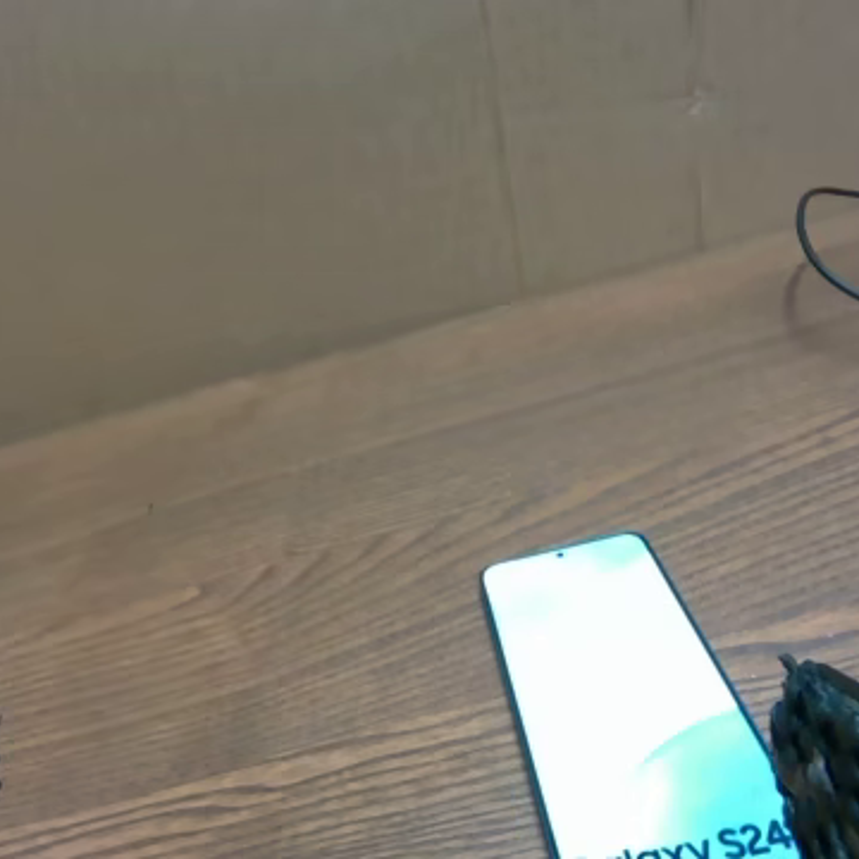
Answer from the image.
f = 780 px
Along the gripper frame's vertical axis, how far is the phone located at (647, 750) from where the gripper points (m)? Down: 0.135 m.
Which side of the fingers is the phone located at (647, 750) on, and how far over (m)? Right: 0.096 m.
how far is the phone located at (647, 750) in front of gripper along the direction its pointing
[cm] 11.3 cm.
